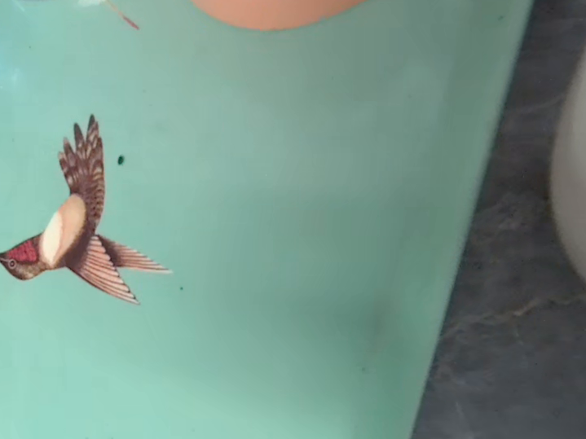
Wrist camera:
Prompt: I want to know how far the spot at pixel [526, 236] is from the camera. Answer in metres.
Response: The depth is 0.165 m.

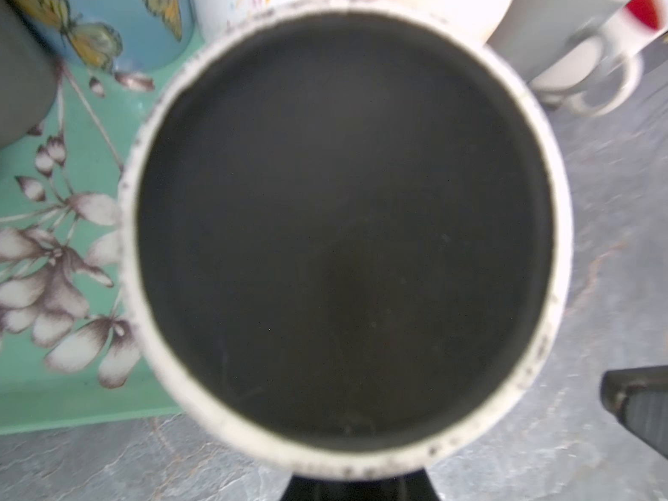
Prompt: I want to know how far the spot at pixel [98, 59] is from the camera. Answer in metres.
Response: The depth is 0.166 m.

